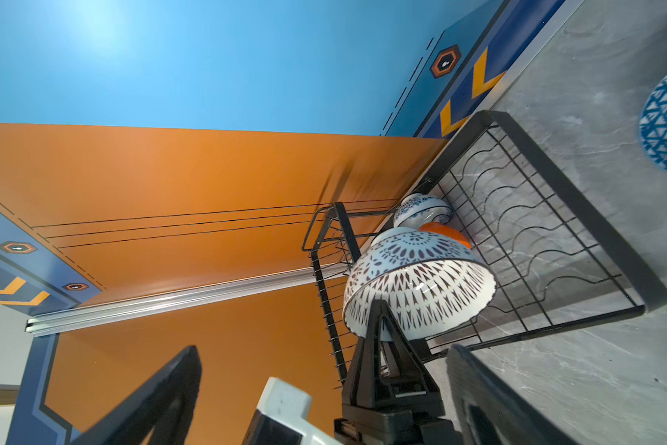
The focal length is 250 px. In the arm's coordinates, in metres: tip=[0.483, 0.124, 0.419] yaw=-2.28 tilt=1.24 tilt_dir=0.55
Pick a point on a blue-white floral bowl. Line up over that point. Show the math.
Blue-white floral bowl: at (421, 209)
Spot straight below the gripper: right of the image
Offset right in the image ≈ -0.277 m
Offset up in the image ≈ 0.000 m
Image right, in the arm's axes = (cos(yaw), sin(yaw)) = (cos(-2.28), sin(-2.28)) = (-0.651, -0.759)
Image up, in the arm's axes = (-sin(yaw), cos(yaw)) = (0.759, -0.651)
Move = offset right * image right + offset up * image up = -0.277 * (-0.651, -0.759) + 0.000 * (0.759, -0.651) = (0.180, 0.210) m
New position = tip + move = (0.483, 0.124) + (0.180, 0.210) = (0.663, 0.334) m
Distance to move = sqrt(0.180^2 + 0.210^2) = 0.277 m
Lined up before the move (within 0.02 m)? 0.277 >= 0.02, so no
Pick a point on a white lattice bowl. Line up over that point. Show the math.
White lattice bowl: at (443, 282)
Spot straight below the gripper: right of the image
Offset right in the image ≈ -0.079 m
Offset up in the image ≈ -0.026 m
Image right, in the arm's axes = (cos(yaw), sin(yaw)) = (cos(-2.28), sin(-2.28)) = (-0.651, -0.759)
Image up, in the arm's axes = (-sin(yaw), cos(yaw)) = (0.759, -0.651)
Move = offset right * image right + offset up * image up = -0.079 * (-0.651, -0.759) + (-0.026) * (0.759, -0.651) = (0.032, 0.077) m
New position = tip + move = (0.483, 0.124) + (0.032, 0.077) = (0.515, 0.201) m
Distance to move = sqrt(0.032^2 + 0.077^2) = 0.083 m
Lined up before the move (within 0.02 m)? 0.083 >= 0.02, so no
